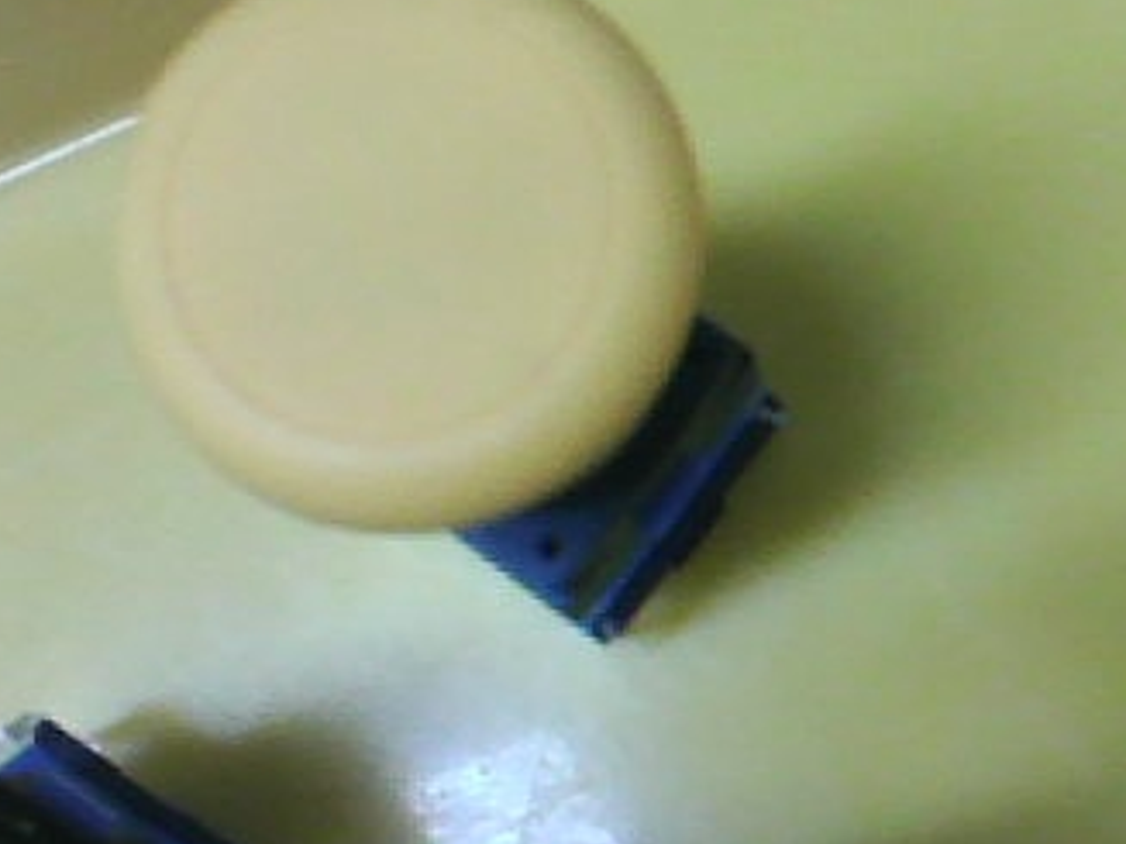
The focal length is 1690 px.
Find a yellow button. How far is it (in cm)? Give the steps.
Position in the image: (414, 232)
Opposite edges: (125, 235), (704, 235)
Span in pixels = 704 − 125 = 579 px
Real span ≈ 3.9 cm
Depth = focal length × real span / span in pixels = 1690 × 3.9 / 579 = 11.4 cm
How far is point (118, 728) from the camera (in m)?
0.187
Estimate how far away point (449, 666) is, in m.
0.186
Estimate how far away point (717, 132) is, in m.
0.190
